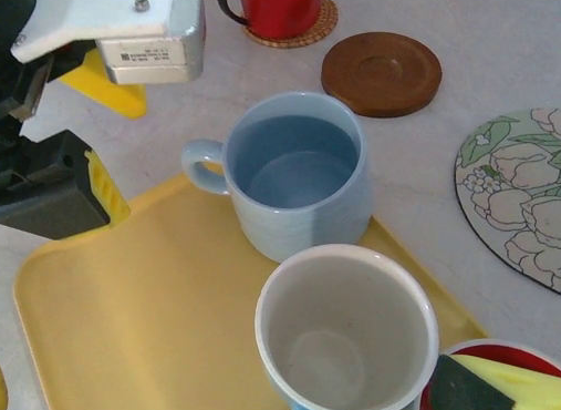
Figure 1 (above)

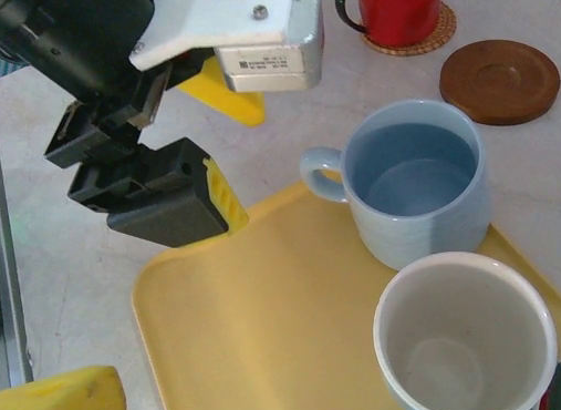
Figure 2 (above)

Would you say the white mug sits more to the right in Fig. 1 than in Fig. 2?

no

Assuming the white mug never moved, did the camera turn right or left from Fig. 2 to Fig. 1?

right

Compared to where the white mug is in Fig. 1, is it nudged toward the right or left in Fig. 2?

right

